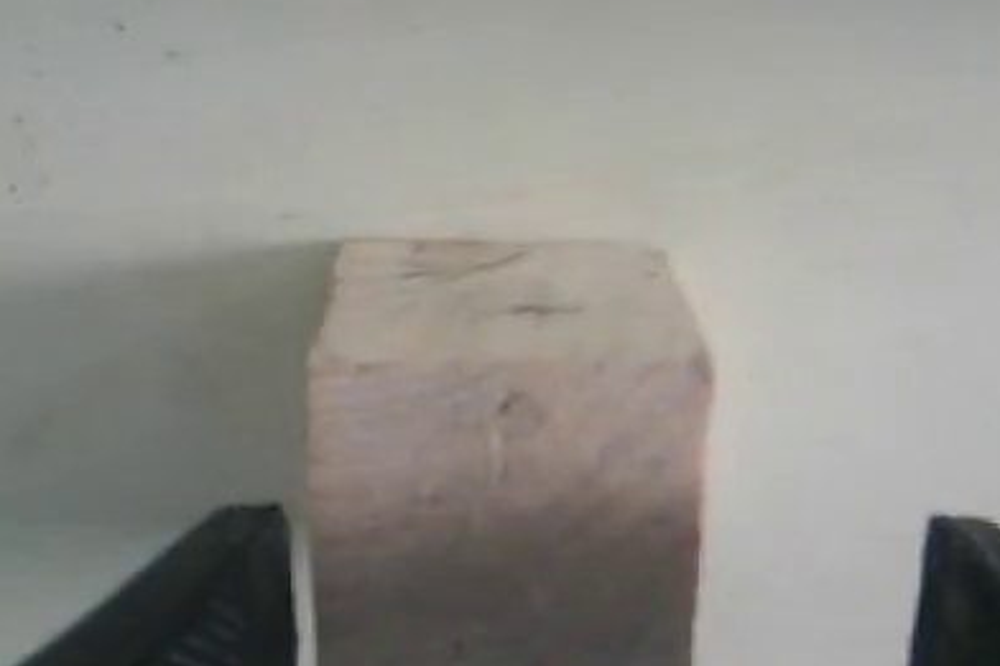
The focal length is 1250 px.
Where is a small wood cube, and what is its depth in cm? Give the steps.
Position in the image: (511, 475)
Edges: (307, 479), (702, 479)
Size in the image = 702 - 307 = 395 px
Actual size ≈ 3.7 cm
Distance = focal length × actual size / size in the image = 1250 × 3.7 / 395 = 11.7 cm
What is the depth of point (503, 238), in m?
0.155
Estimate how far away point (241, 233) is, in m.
0.151
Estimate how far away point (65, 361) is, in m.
0.152
